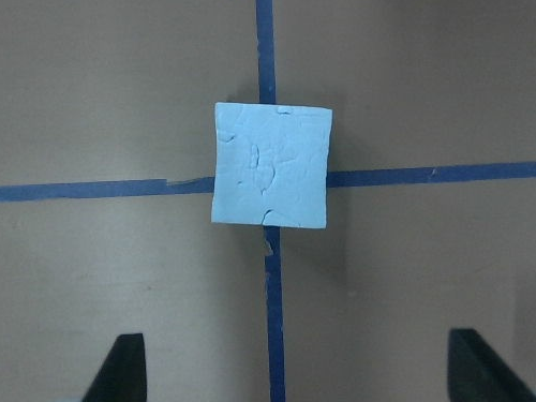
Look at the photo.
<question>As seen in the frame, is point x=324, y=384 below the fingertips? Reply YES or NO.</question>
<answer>YES</answer>
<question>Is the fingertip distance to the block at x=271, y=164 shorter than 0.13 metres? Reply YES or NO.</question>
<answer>YES</answer>
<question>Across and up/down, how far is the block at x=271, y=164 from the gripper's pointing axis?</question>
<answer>left 0.005 metres and up 0.047 metres</answer>
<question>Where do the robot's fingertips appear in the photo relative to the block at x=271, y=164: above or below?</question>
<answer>below</answer>
